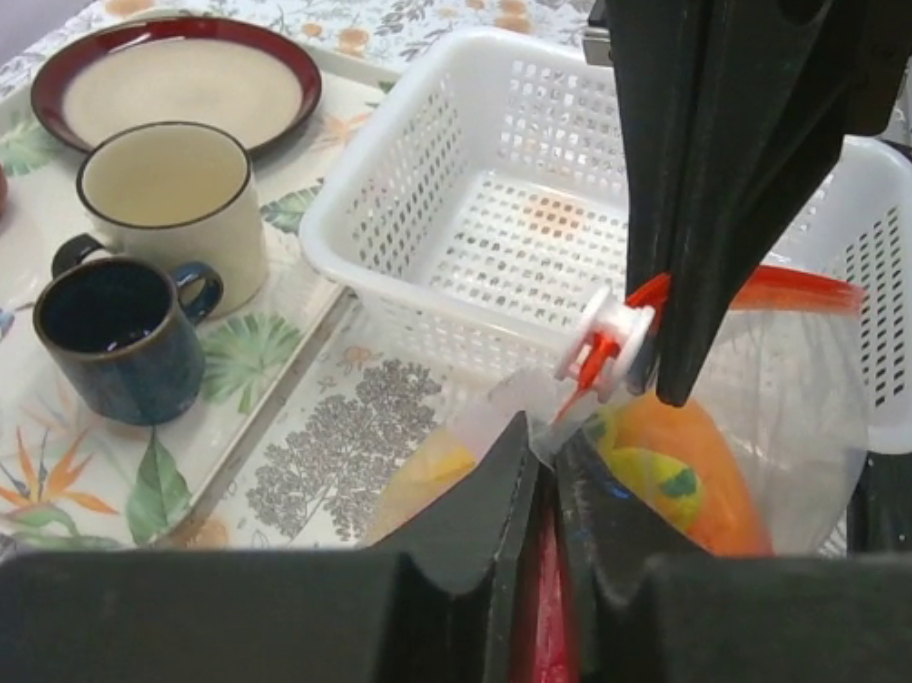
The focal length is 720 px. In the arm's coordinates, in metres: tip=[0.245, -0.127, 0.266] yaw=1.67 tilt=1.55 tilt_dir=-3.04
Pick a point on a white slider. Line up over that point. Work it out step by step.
White slider: pixel (602, 349)
Going straight down, the gripper lands at: (547, 430)
Error right in the picture ≈ 0.008 m
Error up in the picture ≈ 0.006 m
Picture right, in the arm's axes = (cos(yaw), sin(yaw)) = (cos(1.67), sin(1.67)) = (-0.099, 0.995)
Picture up, in the arm's axes = (-sin(yaw), cos(yaw)) = (-0.995, -0.099)
Move = error right · picture right + error up · picture up = 0.008 · (-0.099, 0.995) + 0.006 · (-0.995, -0.099) = (-0.007, 0.007) m
New position = tip + move = (0.245, -0.127) + (-0.007, 0.007) = (0.238, -0.120) m
Distance to move = √((-0.007)² + 0.007²) = 0.010 m
Lined up before moving (within 0.02 m)? 0.010 < 0.02, so yes
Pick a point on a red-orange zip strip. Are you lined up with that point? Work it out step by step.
Red-orange zip strip: pixel (787, 287)
Going straight down, the gripper lands at: (547, 430)
Error right in the picture ≈ 0.066 m
Error up in the picture ≈ 0.057 m
Picture right, in the arm's axes = (cos(yaw), sin(yaw)) = (cos(1.67), sin(1.67)) = (-0.099, 0.995)
Picture up, in the arm's axes = (-sin(yaw), cos(yaw)) = (-0.995, -0.099)
Move = error right · picture right + error up · picture up = 0.066 · (-0.099, 0.995) + 0.057 · (-0.995, -0.099) = (-0.063, 0.060) m
New position = tip + move = (0.245, -0.127) + (-0.063, 0.060) = (0.182, -0.067) m
Distance to move = √((-0.063)² + 0.060²) = 0.087 m
Lined up (within 0.02 m)? 0.087 ≥ 0.02, so no
